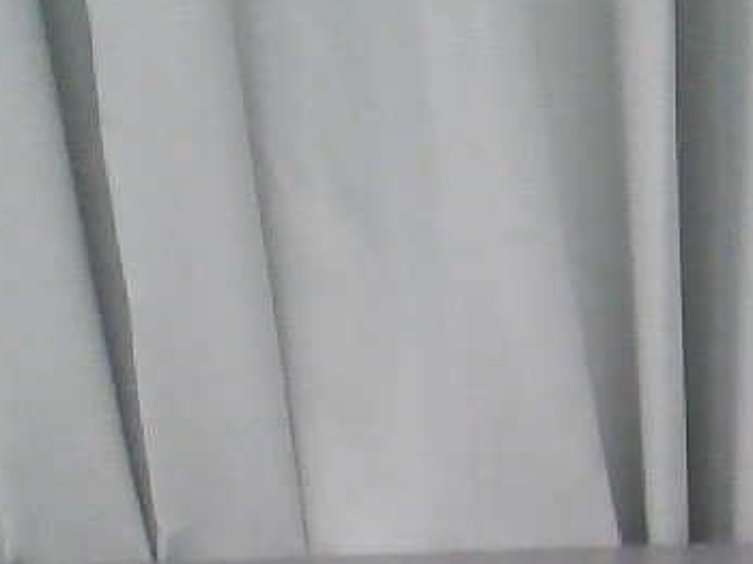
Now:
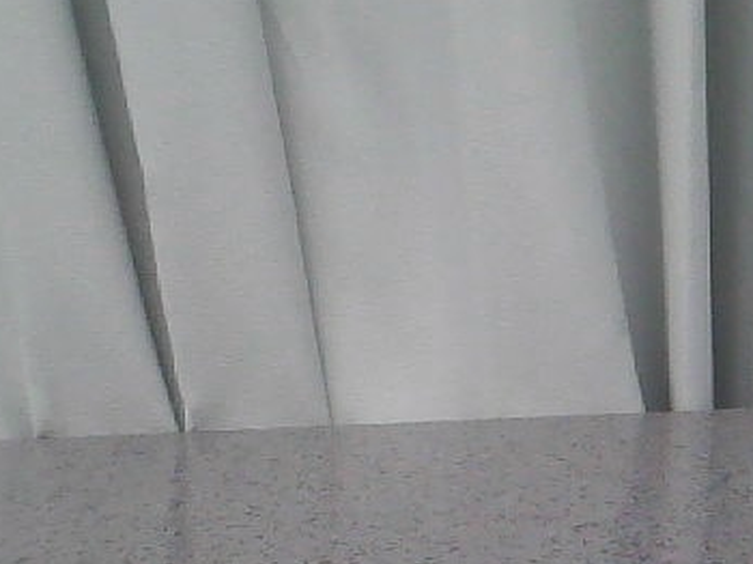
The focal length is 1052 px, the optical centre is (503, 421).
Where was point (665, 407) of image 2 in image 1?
[641, 541]
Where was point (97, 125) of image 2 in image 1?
[86, 260]
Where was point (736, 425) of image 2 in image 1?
[712, 560]
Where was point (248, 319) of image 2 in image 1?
[228, 449]
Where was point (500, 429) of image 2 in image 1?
[477, 561]
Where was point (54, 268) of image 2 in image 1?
[36, 397]
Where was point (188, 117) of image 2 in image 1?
[176, 254]
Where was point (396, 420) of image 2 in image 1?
[373, 550]
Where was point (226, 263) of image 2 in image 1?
[208, 394]
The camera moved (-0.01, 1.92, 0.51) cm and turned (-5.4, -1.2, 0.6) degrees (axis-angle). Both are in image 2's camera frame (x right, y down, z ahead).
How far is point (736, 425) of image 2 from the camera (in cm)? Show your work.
In image 1: (712, 560)
Lens distortion: small
Without the rotation = (712, 560) rotated by (5.4, 1.2, -0.6) degrees = (734, 458)
Disparity in y = 458 − 425 = 33 px
Pixels from centre = 458 − 421 = 37 px
Depth = (focal length × move down − pixels from centre × move ahead) / disparity = (1052 × 1.92 − 37 × 0.51) / 33 = (2019.84 − 18.87) / 33 = 2000.97 / 33 = 60.6 cm
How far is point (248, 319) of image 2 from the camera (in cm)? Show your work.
In image 1: (228, 449)
Lens distortion: small
Without the rotation = (228, 449) rotated by (5.4, 1.2, -0.6) degrees = (251, 353)
Disparity in y = 353 − 319 = 34 px
Pixels from centre = 353 − 421 = -68 px
Depth = (focal length × move down − pixels from centre × move ahead) / disparity = (1052 × 1.92 − (-68) × 0.51) / 34 = (2019.84 − (-34.68)) / 34 = 2054.52 / 34 = 60.4 cm
